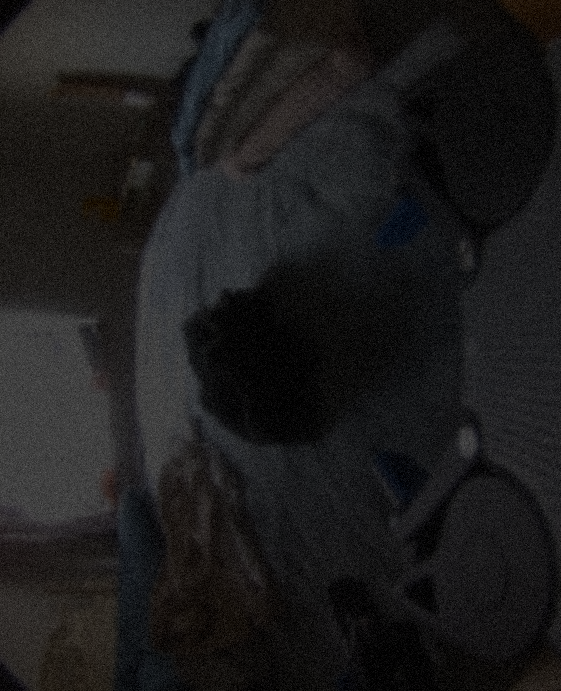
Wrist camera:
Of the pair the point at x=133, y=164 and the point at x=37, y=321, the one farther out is the point at x=37, y=321.
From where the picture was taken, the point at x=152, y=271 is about 1.2 metres away.
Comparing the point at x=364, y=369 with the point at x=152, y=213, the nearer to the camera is the point at x=364, y=369.
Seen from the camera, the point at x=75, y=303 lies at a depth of 1.8 metres.
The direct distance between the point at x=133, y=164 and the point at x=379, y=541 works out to 1.8 metres.
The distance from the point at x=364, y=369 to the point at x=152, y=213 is 2.1 metres.
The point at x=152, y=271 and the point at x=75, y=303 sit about 1.1 metres from each other.
